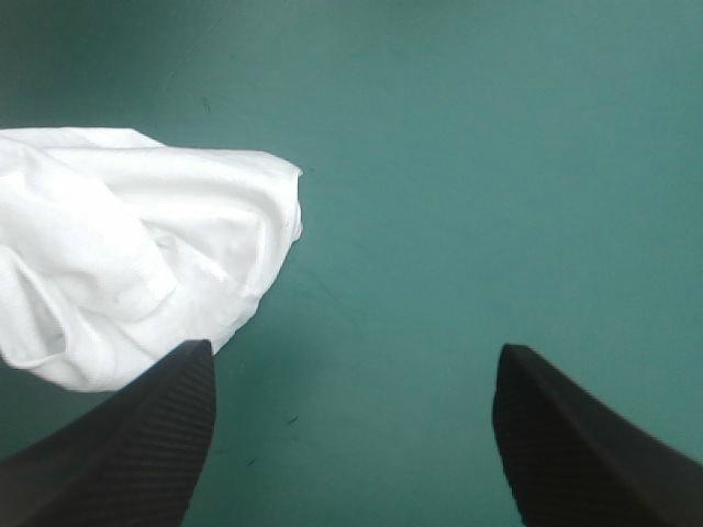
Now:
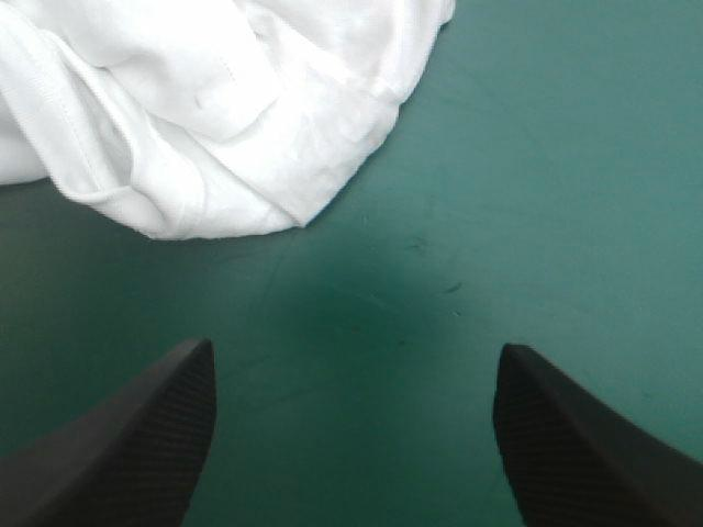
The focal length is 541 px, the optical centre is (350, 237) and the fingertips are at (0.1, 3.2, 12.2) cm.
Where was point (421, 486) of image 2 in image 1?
out of view
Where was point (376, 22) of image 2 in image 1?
[245, 248]
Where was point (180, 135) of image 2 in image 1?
[102, 321]
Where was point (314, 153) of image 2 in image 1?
[198, 331]
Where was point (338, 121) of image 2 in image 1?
[216, 312]
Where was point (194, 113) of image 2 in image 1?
[113, 307]
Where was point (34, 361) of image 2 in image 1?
out of view
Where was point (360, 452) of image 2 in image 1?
out of view
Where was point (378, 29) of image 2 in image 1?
[246, 252]
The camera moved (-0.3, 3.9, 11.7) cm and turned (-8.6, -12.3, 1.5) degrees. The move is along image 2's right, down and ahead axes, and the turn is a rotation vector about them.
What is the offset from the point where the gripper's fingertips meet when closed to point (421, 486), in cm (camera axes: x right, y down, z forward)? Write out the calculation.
Match in image 1: out of view, so can't triangulate
Estimated depth ≈ 22.0 cm
Right of the camera = (x - centre x) * depth / focal length = (421 - 350) * 22.0 / 541 = 2.9 cm
Down from the camera = (y - centre y) * depth / focal length = (486 - 237) * 22.0 / 541 = 10.1 cm
Offset = (right, down, depth) - fingertips = (2.9, 10.1, 22.0) - (0.1, 3.2, 12.2) = (2.8, 6.9, 9.8) cm
Would the fingertips close on that exact spot? no
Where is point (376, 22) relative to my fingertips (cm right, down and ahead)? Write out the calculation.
Match in image 1: (245, 248)
Lens distortion: small
Without the rotation = (245, 248) rotated by (8.6, 12.3, -1.5) degrees = (362, 168)
Shift in y = 168 - 22 = 146 px
Pixels from centre = 168 - 237 = -69 px
Depth = (focal length * move down - pixels from centre * move ahead) / shift = (541 * 3.9 - (-69) * 11.7) / 146 = (2109.9 - (-807.3)) / 146 = 2917.2 / 146 = 20.0 cm
Right of the camera = (x - centre x) * depth / focal length = (376 - 350) * 20.0 / 541 = 1.0 cm
Down from the camera = (y - centre y) * depth / focal length = (22 - 237) * 20.0 / 541 = -7.9 cm
Offset = (right, down, depth) - fingertips = (1.0, -7.9, 20.0) - (0.1, 3.2, 12.2) = (0.9, -11.1, 7.8) cm
Would the fingertips close on that exact spot? no
